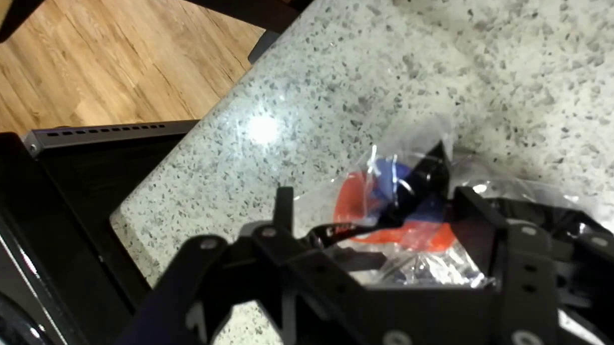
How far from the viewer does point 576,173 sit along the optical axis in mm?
171

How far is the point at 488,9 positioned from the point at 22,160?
34.4 centimetres

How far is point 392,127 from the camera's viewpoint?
0.202 meters

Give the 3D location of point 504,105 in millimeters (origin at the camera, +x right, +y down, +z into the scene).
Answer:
(96, -33, 178)

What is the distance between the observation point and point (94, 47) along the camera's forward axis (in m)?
1.537

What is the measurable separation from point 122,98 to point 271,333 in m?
1.639

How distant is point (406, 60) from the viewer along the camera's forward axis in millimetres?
193

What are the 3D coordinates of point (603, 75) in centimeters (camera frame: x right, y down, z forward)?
(13.0, -4.3, 16.1)

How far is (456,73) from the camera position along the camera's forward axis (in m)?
0.184

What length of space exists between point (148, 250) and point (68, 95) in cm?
167.4

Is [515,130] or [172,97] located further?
[172,97]

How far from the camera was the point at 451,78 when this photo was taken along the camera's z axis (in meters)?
0.186

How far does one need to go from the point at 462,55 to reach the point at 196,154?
182mm

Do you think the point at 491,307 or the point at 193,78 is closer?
the point at 491,307

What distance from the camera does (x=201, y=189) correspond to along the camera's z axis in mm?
267

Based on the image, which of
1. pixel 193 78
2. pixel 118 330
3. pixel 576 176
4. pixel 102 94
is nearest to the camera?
pixel 576 176

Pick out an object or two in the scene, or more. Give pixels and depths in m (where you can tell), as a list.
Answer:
- plastic bag (422,233)
- counter (512,66): 0.174 m

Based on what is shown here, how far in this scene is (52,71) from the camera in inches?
65.03
